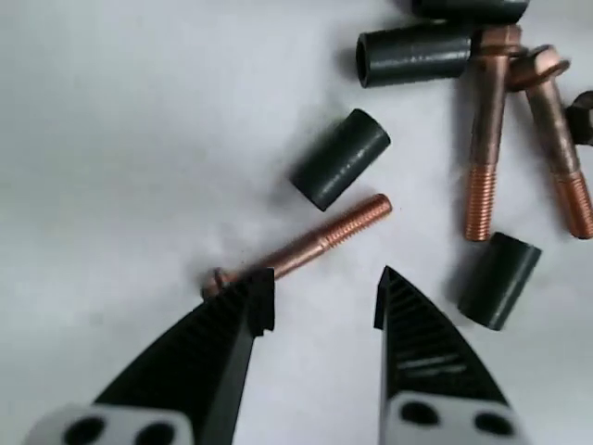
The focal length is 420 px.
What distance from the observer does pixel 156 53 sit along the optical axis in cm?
15.0

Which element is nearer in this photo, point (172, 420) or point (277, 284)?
point (172, 420)

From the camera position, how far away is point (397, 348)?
94 millimetres

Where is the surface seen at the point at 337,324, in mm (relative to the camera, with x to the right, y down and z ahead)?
(16, 42, 169)

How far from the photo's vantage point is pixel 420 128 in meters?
0.161

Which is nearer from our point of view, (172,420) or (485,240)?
(172,420)

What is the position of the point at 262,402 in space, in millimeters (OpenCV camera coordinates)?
(-14, 74, 171)

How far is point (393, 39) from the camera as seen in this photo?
138 millimetres

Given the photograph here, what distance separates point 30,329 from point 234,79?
4.78 inches

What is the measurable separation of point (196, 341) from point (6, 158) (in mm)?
108

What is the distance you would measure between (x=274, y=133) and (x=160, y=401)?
104mm

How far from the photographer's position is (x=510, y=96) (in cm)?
16.4

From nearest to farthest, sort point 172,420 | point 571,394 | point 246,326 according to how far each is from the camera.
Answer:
point 172,420 → point 246,326 → point 571,394

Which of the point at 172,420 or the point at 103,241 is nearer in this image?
the point at 172,420

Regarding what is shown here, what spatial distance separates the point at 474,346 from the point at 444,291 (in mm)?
29

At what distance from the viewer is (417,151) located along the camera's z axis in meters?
0.162

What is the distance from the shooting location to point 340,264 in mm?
166

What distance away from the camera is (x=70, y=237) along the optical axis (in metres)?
0.155

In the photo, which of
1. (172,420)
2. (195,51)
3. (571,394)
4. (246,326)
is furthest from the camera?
(571,394)

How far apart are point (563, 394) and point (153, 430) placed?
0.610 ft

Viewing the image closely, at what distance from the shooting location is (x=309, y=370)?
17.1 centimetres

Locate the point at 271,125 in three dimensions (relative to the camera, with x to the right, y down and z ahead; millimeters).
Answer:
(-9, -36, 156)

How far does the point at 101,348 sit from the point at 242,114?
104 mm
